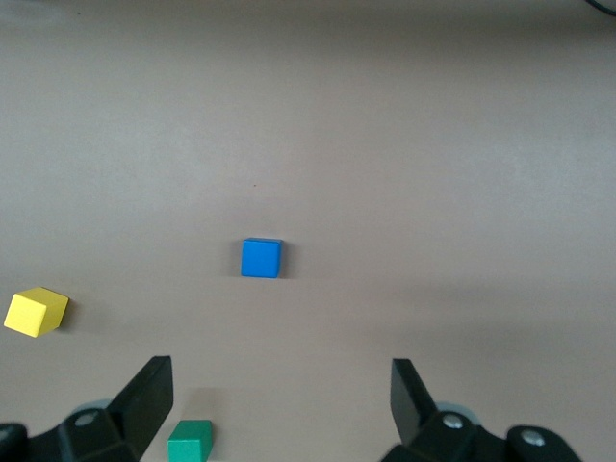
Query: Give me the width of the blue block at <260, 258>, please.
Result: 5.6cm
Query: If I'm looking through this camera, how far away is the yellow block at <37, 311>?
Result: 51.3cm
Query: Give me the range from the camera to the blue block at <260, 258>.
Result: 50.6cm
